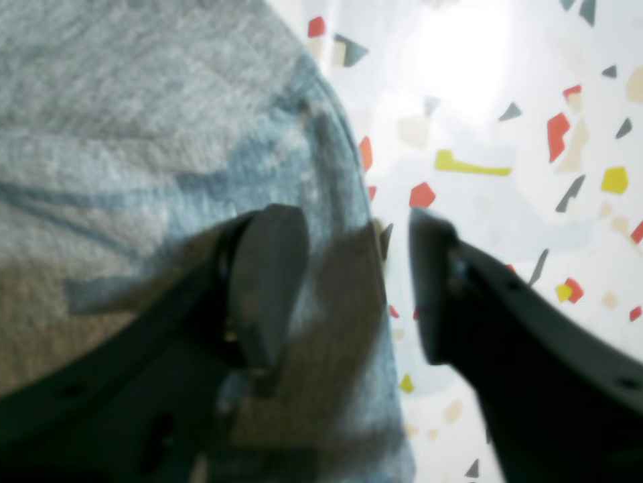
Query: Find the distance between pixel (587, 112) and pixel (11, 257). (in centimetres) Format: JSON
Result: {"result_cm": 18.6}
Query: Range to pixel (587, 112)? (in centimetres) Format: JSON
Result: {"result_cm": 12.3}
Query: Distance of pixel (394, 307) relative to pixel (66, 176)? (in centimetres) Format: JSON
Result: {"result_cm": 10.5}
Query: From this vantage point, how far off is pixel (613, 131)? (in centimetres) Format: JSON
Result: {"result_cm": 12.7}
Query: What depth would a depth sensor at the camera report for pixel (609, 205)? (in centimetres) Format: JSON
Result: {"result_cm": 13.4}
